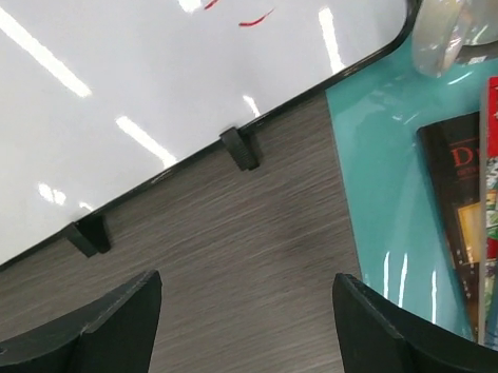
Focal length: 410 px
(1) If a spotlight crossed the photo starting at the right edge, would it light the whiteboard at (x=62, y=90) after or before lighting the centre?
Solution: after
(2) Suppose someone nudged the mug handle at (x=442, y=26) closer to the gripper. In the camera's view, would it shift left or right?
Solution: left
